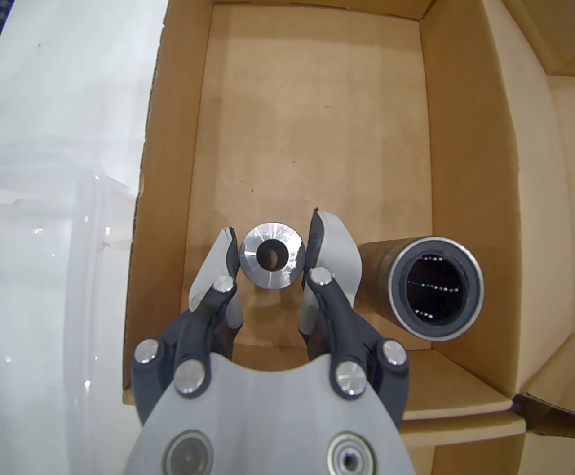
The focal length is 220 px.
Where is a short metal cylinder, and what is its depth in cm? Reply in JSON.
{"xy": [426, 272], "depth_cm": 12.2}
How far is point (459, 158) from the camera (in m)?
0.155
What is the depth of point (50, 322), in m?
0.163
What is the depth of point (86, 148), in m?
0.179
